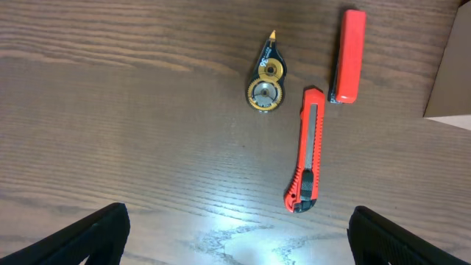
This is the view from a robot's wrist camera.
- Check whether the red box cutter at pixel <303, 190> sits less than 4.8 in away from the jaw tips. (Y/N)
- N
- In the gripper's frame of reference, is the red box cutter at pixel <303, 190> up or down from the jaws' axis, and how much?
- 4.4 in down
